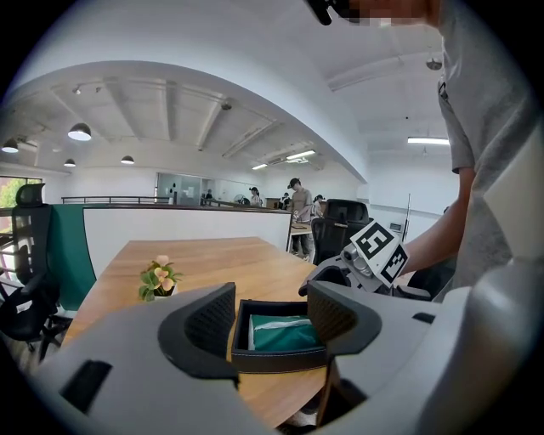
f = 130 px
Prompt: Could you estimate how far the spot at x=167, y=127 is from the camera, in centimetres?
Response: 325 cm or so.

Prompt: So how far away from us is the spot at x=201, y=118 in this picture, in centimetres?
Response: That's 318 cm.

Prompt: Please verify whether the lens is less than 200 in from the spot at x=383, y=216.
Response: Yep.

